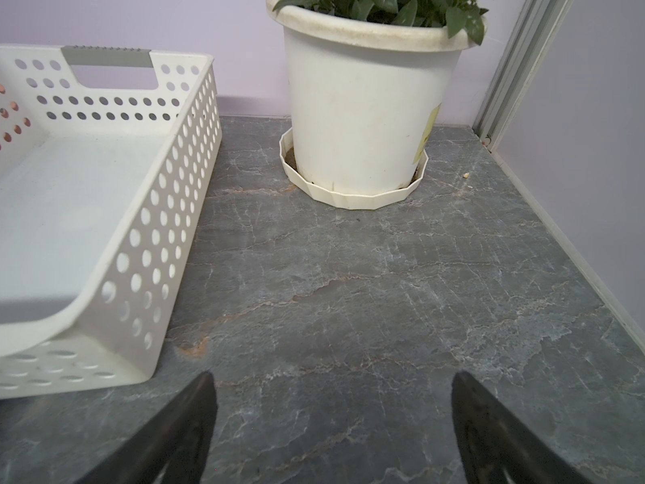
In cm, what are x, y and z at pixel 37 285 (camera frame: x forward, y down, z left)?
(19.6, 2.8, 19.8)

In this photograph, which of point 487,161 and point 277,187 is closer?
point 277,187

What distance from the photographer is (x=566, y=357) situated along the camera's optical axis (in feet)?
0.579

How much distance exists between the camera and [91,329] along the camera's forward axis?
0.112 meters

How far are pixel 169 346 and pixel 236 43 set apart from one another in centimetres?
33.5

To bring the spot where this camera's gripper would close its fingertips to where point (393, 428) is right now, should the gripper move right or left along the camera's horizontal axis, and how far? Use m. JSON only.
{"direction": "right", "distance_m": 0.035}

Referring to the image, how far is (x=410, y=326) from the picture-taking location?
0.188 m

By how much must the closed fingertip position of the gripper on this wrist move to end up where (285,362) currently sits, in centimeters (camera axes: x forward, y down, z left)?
(7.4, 2.1, 2.7)

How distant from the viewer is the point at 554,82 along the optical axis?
0.305m

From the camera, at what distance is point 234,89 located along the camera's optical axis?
0.371 meters

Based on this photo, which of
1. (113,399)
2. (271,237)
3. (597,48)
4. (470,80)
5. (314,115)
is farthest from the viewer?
(470,80)

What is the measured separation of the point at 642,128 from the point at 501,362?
0.236m

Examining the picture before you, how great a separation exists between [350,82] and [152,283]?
0.545ft

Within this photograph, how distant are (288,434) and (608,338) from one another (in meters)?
0.225

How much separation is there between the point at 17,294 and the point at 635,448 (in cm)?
38.7

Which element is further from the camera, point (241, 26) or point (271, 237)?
point (241, 26)

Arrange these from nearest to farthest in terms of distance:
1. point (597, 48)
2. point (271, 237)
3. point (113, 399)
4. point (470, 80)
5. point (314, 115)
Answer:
point (113, 399), point (314, 115), point (271, 237), point (597, 48), point (470, 80)

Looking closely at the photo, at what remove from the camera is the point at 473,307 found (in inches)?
7.83

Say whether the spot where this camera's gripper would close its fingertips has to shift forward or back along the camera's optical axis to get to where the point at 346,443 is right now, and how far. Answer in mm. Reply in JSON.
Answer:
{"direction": "forward", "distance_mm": 50}

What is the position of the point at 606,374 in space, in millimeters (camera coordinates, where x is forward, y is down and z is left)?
(170, 80, -184)

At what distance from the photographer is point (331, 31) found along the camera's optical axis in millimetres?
154

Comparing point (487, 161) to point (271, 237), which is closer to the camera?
point (271, 237)

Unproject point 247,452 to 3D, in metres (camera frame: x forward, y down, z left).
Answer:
(0.143, 0.100, 0.038)

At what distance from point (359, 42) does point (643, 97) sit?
270 millimetres

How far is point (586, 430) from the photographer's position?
0.151 m

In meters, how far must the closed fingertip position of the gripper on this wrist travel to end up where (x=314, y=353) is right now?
0.080

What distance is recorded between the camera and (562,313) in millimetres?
197
